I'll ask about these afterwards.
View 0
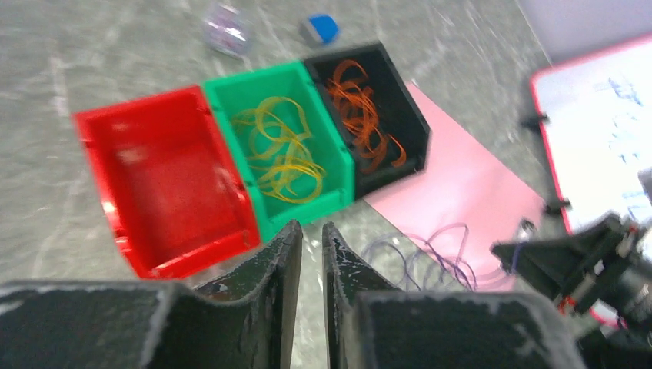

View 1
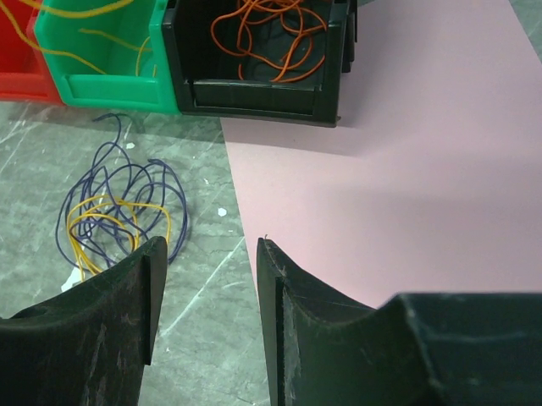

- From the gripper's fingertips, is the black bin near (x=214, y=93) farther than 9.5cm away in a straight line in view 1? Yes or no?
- yes
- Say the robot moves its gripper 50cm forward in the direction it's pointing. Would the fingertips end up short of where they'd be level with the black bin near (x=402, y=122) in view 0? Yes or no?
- no
